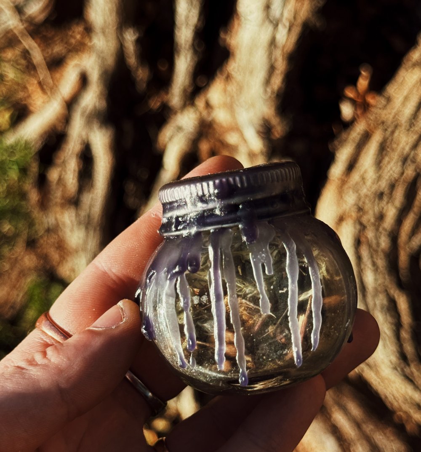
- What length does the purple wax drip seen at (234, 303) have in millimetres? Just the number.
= 46
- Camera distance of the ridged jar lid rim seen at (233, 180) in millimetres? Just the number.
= 229
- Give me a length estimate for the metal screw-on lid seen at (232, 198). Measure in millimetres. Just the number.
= 43
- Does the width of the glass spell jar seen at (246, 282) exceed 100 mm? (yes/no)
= No
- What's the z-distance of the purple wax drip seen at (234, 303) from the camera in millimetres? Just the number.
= 227
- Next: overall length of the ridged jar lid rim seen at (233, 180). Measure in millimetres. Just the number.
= 43
